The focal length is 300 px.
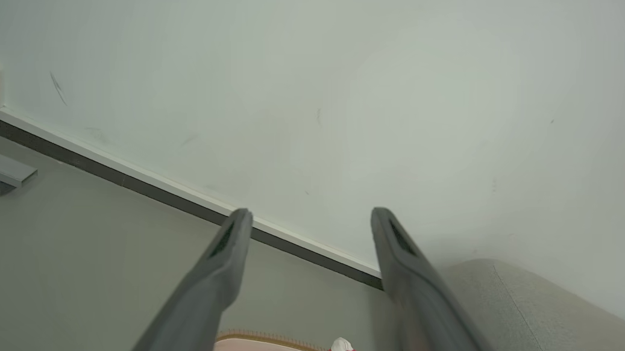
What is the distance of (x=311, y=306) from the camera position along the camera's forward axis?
0.69 meters

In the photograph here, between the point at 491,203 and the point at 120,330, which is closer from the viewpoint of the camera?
the point at 120,330

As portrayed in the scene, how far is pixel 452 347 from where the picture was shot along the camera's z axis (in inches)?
2.25

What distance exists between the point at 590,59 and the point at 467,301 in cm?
49.7

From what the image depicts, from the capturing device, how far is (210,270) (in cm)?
7.7

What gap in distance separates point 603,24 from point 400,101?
35.0 cm

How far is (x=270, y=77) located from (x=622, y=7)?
598 mm

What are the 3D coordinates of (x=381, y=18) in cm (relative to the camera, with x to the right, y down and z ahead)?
(11.4, -25.7, 49.7)

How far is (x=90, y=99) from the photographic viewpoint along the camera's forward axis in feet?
1.87

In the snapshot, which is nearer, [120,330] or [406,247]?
[406,247]

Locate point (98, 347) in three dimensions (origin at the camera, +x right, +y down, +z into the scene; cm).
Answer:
(-33.3, 26.8, 42.0)

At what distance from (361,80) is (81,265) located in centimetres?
60.8

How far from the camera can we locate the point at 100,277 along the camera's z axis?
50.0 cm

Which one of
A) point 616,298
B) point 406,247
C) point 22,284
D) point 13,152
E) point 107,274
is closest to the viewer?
point 406,247

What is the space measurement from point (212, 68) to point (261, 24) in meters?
0.12

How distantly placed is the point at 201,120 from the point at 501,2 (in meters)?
0.56

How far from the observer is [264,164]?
645 mm

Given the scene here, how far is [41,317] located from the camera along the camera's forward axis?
16.20 inches

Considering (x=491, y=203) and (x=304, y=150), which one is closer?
(x=304, y=150)

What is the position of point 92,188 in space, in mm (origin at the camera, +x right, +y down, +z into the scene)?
(-487, 27, 627)

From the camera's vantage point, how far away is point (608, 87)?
54.7cm

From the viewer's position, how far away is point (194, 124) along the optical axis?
597 mm

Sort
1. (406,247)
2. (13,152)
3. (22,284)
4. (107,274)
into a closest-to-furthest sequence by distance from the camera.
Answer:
(406,247), (22,284), (107,274), (13,152)
